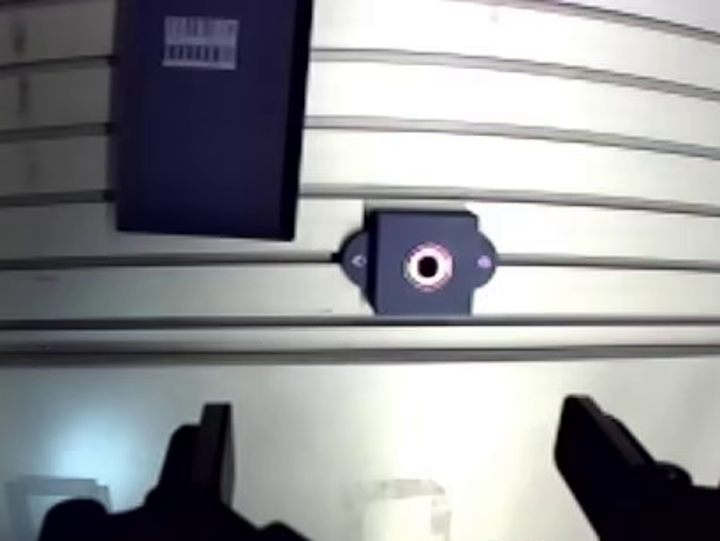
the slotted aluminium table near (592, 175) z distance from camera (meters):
0.478
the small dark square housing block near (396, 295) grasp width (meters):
0.079
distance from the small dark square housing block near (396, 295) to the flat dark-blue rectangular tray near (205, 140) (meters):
0.176
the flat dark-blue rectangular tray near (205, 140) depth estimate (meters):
0.459
